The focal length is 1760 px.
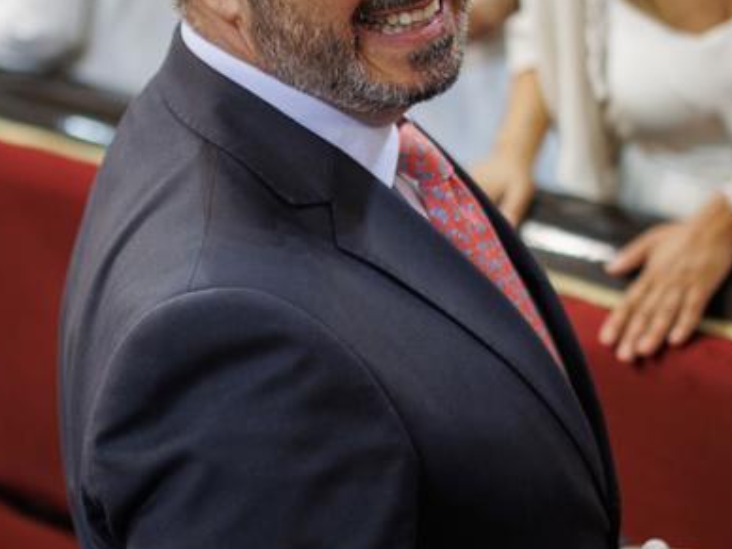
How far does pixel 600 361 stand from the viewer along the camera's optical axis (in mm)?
1831

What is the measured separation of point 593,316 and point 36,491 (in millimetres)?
1101

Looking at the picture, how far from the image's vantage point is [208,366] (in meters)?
1.02

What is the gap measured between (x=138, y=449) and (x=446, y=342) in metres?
0.21

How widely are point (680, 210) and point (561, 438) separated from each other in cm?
111

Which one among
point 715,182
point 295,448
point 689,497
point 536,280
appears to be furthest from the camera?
point 715,182

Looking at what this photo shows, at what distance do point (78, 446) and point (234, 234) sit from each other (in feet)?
0.70

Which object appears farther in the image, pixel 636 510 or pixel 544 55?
pixel 544 55

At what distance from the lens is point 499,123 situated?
2838 mm

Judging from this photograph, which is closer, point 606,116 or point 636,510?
point 636,510

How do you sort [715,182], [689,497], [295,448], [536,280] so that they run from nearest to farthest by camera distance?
1. [295,448]
2. [536,280]
3. [689,497]
4. [715,182]

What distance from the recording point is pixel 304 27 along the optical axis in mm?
1116

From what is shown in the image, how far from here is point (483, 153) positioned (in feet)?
9.37

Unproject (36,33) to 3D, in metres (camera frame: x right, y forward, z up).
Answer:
(-0.52, 2.74, 0.38)

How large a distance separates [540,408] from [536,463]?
4 centimetres

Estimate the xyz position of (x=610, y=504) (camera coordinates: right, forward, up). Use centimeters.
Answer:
(18, 131, -17)

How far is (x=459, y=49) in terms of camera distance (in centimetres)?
116

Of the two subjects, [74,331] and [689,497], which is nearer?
[74,331]

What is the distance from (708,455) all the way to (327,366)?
0.85m

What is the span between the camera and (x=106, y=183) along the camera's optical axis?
1.22m

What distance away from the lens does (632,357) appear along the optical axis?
180 cm

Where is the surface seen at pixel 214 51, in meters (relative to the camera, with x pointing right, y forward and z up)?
(-0.10, 1.18, 0.15)

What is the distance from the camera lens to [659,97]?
84.5 inches
